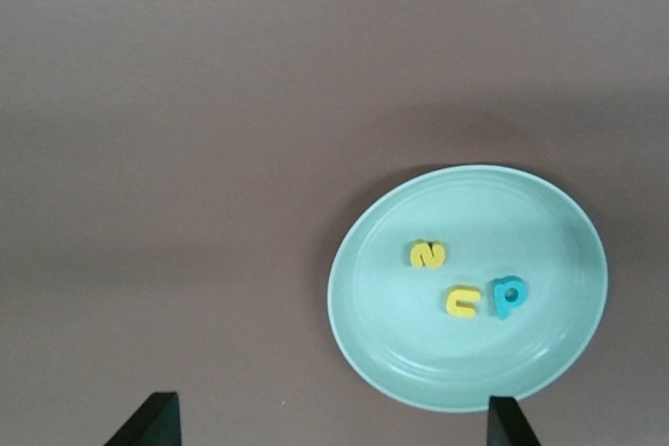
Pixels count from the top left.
lateral move to align with the blue plate located at x=500, y=221 (mm) = right by 103
the blue plate located at x=500, y=221 camera distance (mm) = 372
Vertical direction from the gripper axis to the blue plate located at x=500, y=221 in wrist view = up
